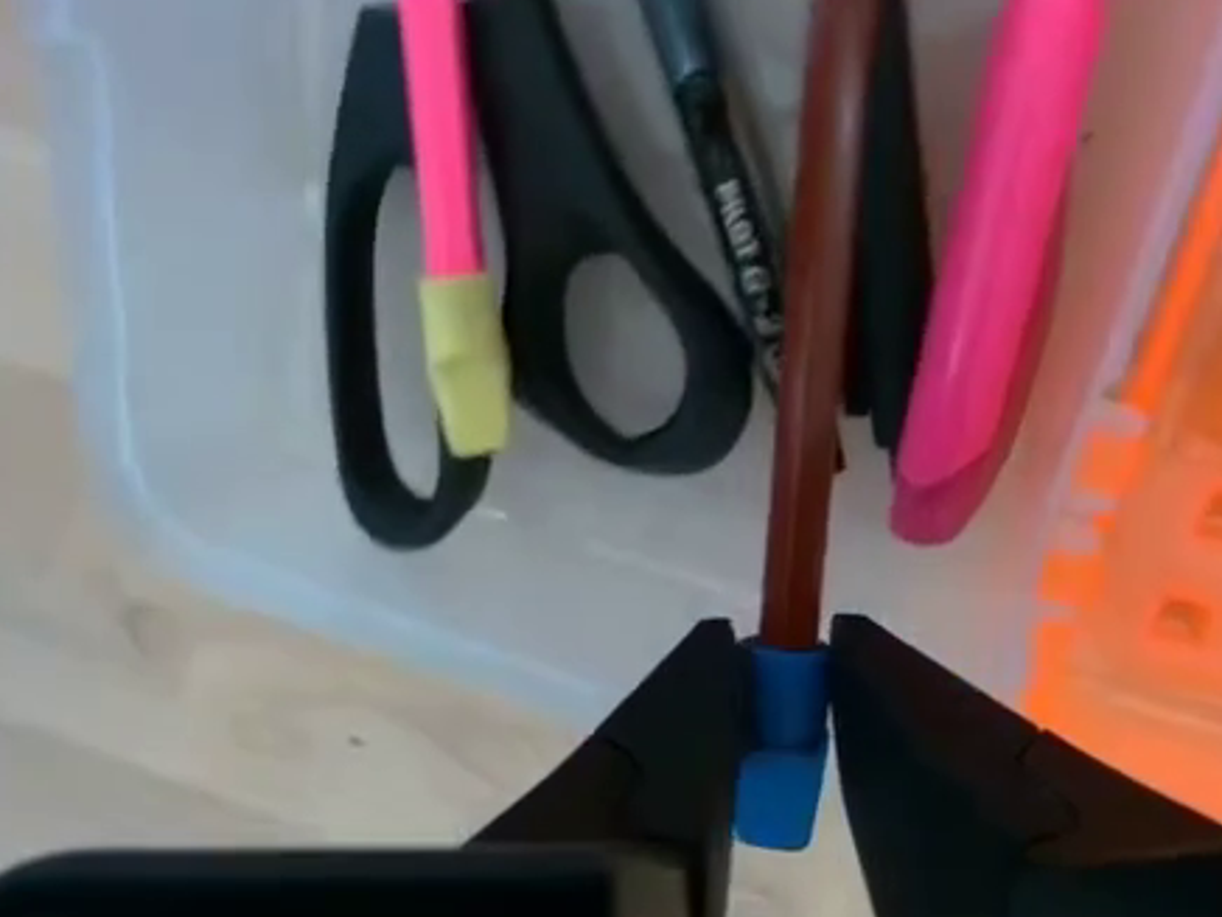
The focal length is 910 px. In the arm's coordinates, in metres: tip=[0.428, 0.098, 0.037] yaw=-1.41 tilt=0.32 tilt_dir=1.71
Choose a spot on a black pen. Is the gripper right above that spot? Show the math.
Black pen: pixel (727, 200)
Where the gripper would land: (775, 645)
Error right in the image ≈ -0.014 m
Error up in the image ≈ 0.051 m
Image right, in the arm's axes = (cos(yaw), sin(yaw)) = (cos(-1.41), sin(-1.41)) = (0.160, -0.987)
Image up, in the arm's axes = (-sin(yaw), cos(yaw)) = (0.987, 0.160)
Move = error right × image right + error up × image up = -0.014 × (0.160, -0.987) + 0.051 × (0.987, 0.160) = (0.048, 0.022) m
New position = tip + move = (0.428, 0.098) + (0.048, 0.022) = (0.476, 0.120) m
Length of the move = √(0.048² + 0.022²) = 0.053 m
Lined up (within 0.02 m)? 0.053 ≥ 0.02, so no
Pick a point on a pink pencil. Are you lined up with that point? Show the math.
Pink pencil: pixel (441, 141)
Where the gripper would land: (775, 645)
Error right in the image ≈ -0.051 m
Error up in the image ≈ 0.058 m
Image right, in the arm's axes = (cos(yaw), sin(yaw)) = (cos(-1.41), sin(-1.41)) = (0.160, -0.987)
Image up, in the arm's axes = (-sin(yaw), cos(yaw)) = (0.987, 0.160)
Move = error right × image right + error up × image up = -0.051 × (0.160, -0.987) + 0.058 × (0.987, 0.160) = (0.049, 0.060) m
New position = tip + move = (0.428, 0.098) + (0.049, 0.060) = (0.477, 0.158) m
Length of the move = √(0.049² + 0.060²) = 0.077 m
Lined up (within 0.02 m)? 0.077 ≥ 0.02, so no
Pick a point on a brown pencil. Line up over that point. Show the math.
Brown pencil: pixel (811, 307)
Where the gripper would land: (775, 645)
Error right in the image ≈ 0.004 m
Error up in the image ≈ 0.041 m
Image right, in the arm's axes = (cos(yaw), sin(yaw)) = (cos(-1.41), sin(-1.41)) = (0.160, -0.987)
Image up, in the arm's axes = (-sin(yaw), cos(yaw)) = (0.987, 0.160)
Move = error right × image right + error up × image up = 0.004 × (0.160, -0.987) + 0.041 × (0.987, 0.160) = (0.041, 0.003) m
New position = tip + move = (0.428, 0.098) + (0.041, 0.003) = (0.469, 0.101) m
Length of the move = √(0.041² + 0.003²) = 0.041 m
Already lined up (within 0.02 m)? 0.041 ≥ 0.02, so no
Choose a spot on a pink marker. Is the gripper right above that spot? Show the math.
Pink marker: pixel (993, 253)
Where the gripper would land: (775, 645)
Error right in the image ≈ 0.020 m
Error up in the image ≈ 0.044 m
Image right, in the arm's axes = (cos(yaw), sin(yaw)) = (cos(-1.41), sin(-1.41)) = (0.160, -0.987)
Image up, in the arm's axes = (-sin(yaw), cos(yaw)) = (0.987, 0.160)
Move = error right × image right + error up × image up = 0.020 × (0.160, -0.987) + 0.044 × (0.987, 0.160) = (0.047, -0.013) m
New position = tip + move = (0.428, 0.098) + (0.047, -0.013) = (0.475, 0.085) m
Length of the move = √(0.047² + (-0.013)²) = 0.049 m
Lined up (within 0.02 m)? 0.049 ≥ 0.02, so no
